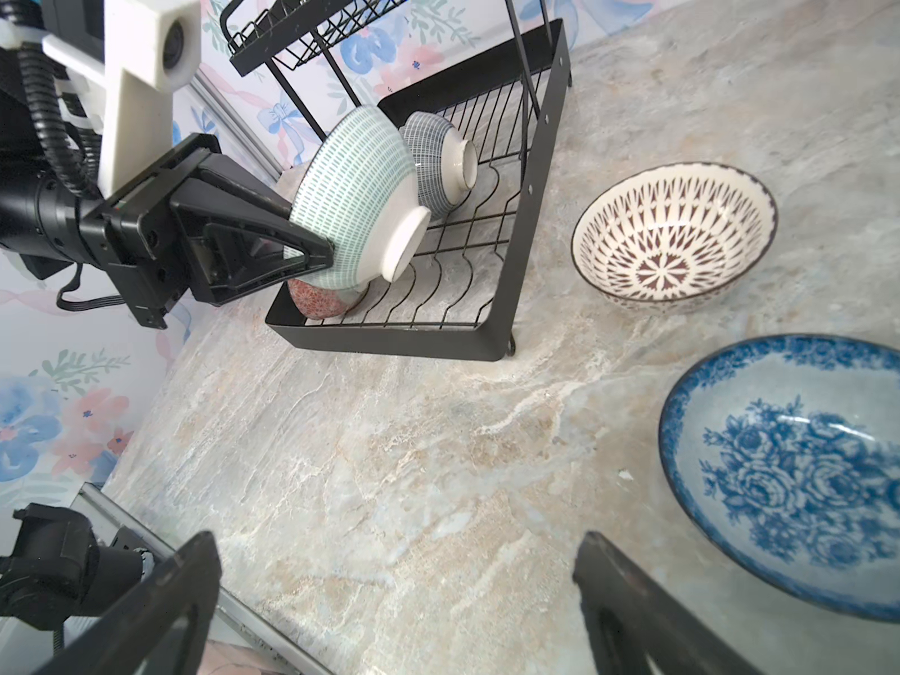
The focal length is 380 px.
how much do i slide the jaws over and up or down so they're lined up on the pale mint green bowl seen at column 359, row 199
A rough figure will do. Left: 3 centimetres, up: 6 centimetres
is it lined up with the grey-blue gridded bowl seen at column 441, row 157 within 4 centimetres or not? No
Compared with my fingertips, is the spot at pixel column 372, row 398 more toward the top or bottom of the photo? Top
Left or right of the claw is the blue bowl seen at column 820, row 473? Right
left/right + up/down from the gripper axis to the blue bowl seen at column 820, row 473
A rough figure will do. Right: 22 centimetres, down: 6 centimetres
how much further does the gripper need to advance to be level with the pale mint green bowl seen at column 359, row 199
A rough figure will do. 16 centimetres
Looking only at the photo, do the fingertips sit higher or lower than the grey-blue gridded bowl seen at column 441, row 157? Lower
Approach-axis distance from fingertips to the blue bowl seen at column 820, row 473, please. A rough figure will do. 9 centimetres
